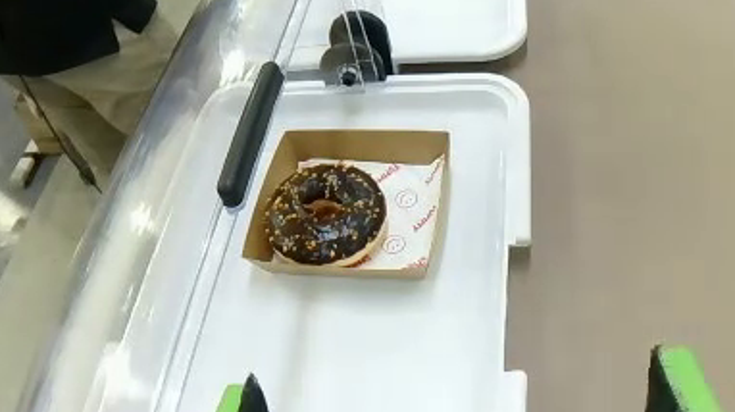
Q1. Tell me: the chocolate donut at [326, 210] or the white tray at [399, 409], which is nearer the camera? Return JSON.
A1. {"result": "white tray"}

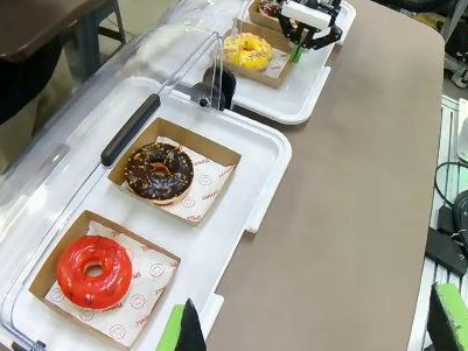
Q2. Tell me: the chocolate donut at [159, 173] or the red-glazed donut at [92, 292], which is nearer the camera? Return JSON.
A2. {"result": "red-glazed donut"}

